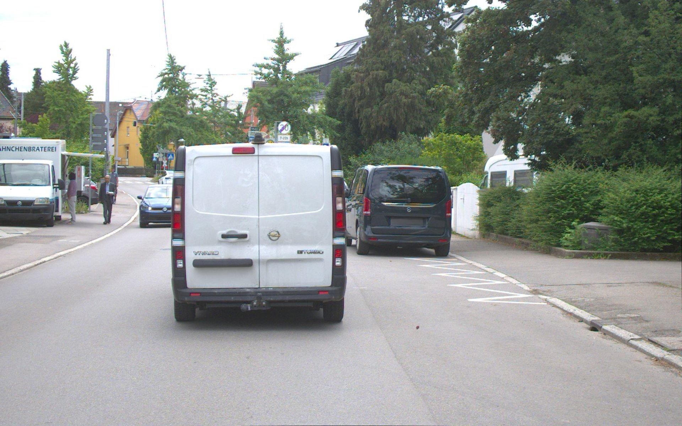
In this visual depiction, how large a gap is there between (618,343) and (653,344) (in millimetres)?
599

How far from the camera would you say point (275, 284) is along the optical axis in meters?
12.2

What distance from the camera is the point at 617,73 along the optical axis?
26.4m

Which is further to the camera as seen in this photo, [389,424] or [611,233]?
[611,233]

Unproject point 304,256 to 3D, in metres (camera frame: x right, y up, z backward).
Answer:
(-0.34, -0.48, -12.18)

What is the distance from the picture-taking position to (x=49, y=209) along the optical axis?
121ft

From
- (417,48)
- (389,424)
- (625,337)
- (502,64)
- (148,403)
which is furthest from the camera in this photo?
(417,48)

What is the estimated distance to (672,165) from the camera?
25610 millimetres

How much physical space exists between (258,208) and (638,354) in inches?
157

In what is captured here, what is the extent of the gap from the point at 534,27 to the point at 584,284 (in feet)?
38.5

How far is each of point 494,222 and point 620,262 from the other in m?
8.12

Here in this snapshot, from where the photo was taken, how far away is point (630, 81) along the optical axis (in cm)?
2645

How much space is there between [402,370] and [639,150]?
1835cm

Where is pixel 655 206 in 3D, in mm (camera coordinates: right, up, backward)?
(6133, 45, -23548)

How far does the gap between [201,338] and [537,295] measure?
693 centimetres

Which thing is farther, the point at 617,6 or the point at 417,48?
the point at 417,48

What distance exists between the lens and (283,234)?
12.2 m

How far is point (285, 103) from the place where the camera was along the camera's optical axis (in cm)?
5670

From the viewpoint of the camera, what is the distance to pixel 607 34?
1128 inches

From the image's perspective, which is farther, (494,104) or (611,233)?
(494,104)

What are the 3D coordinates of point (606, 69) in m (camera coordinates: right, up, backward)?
(5.89, 3.03, -26.73)

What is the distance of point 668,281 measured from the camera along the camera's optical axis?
61.0 ft

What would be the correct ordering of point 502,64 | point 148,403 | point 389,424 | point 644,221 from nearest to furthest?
point 389,424 → point 148,403 → point 644,221 → point 502,64
